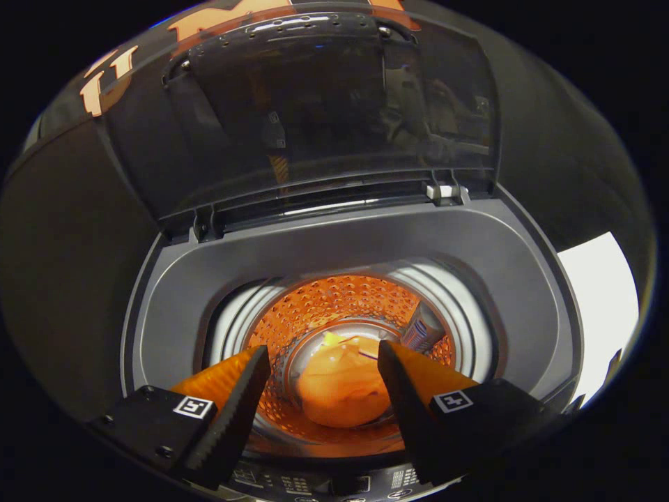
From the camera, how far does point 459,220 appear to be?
0.592 ft

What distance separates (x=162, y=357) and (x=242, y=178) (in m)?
0.21

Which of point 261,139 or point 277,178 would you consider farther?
point 277,178

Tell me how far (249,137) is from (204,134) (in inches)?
1.73

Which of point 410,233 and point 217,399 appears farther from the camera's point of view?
point 410,233

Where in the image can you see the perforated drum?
(329,300)

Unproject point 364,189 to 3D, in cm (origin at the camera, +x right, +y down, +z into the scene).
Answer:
(2.7, -6.4, 20.1)

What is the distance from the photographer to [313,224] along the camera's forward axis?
0.628 feet

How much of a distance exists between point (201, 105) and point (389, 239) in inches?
8.74

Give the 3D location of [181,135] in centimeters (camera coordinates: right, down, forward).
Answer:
(-13.9, -12.6, 15.0)

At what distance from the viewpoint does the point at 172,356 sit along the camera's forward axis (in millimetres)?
153

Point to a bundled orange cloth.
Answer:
[340, 387]

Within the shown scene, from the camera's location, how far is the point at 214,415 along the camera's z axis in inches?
2.20

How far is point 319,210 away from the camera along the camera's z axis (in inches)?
8.24

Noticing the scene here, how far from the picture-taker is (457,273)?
21.3cm

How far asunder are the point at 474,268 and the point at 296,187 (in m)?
0.19

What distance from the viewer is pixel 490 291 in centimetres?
17.7

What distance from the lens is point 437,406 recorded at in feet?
0.20

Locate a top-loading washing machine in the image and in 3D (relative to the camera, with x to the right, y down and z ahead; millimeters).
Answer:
(497,279), at (150, 27, 169)
